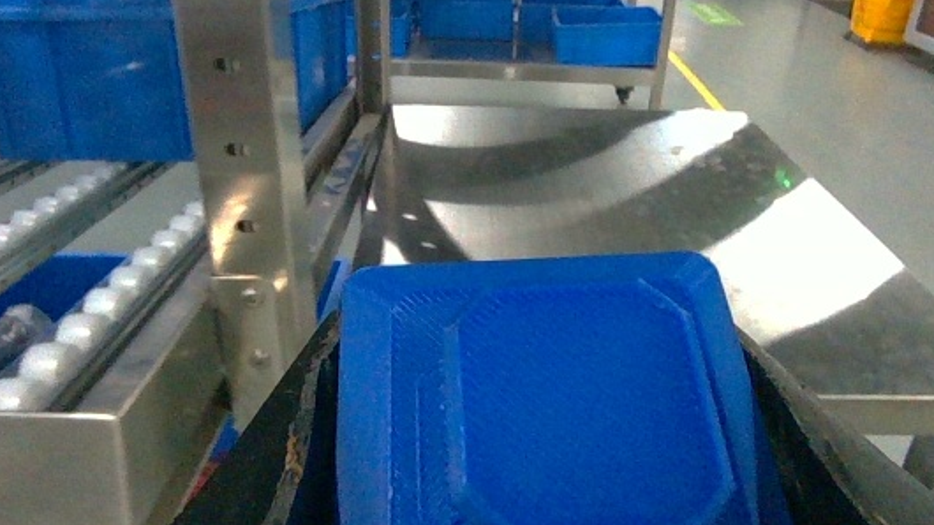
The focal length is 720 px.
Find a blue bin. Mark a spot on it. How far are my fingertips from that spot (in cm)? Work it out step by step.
Where the fingertips would meet: pixel (520, 338), depth ~ 10.0 cm
Blue bin: pixel (547, 416), depth ~ 6.9 cm
Forward = object depth - fingertip depth = 6.9 - 10.0 = -3.1 cm
Right of the fingertips ~ 0.0 cm
Down from the fingertips ~ 0.1 cm
Total distance = sqrt(forward**2 + right**2 + down**2) = sqrt((-3.1)**2 + 0.0**2 + 0.1**2) = 3.1 cm
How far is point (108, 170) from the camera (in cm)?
79.1
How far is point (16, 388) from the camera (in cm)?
38.5
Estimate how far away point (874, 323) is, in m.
0.609
